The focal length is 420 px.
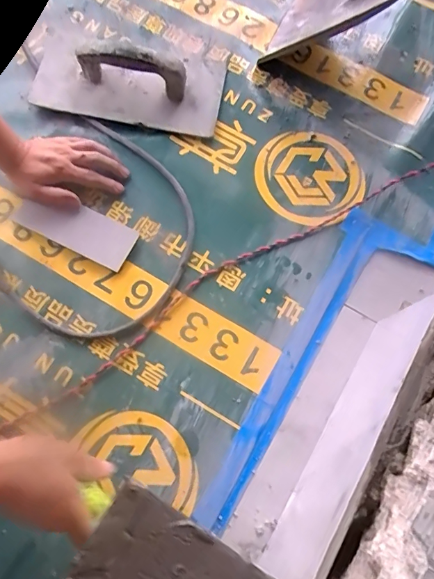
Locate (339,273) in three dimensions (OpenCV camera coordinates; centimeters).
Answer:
(17.6, -2.2, 60.4)

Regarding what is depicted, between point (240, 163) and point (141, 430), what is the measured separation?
41.1 cm

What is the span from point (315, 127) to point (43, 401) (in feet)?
1.863

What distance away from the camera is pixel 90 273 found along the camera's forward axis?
59.1 cm

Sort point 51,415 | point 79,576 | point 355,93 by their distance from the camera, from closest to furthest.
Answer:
1. point 79,576
2. point 51,415
3. point 355,93

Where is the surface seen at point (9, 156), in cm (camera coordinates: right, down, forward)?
(-28.8, -18.5, 58.4)

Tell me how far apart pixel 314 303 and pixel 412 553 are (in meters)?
0.361

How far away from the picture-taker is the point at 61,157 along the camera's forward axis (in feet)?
1.953

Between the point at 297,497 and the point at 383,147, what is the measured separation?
522mm

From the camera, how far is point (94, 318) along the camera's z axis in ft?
1.881

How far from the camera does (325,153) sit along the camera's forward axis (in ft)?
2.154

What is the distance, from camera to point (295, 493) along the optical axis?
1.692 feet

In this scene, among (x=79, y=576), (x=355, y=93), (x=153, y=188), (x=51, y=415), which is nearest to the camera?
(x=79, y=576)

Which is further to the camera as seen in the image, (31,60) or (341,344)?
(31,60)

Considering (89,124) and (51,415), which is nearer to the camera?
(51,415)

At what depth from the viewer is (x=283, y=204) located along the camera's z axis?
63.5cm

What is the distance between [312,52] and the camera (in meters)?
0.708

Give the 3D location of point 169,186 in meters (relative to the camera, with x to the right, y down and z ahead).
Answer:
(-0.071, -0.154, 0.628)

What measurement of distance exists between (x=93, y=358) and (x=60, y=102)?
0.400 m

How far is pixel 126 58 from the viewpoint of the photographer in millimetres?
610

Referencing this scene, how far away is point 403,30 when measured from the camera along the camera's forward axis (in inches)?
29.03

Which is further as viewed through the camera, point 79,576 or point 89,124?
point 89,124

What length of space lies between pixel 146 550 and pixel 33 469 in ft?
0.398
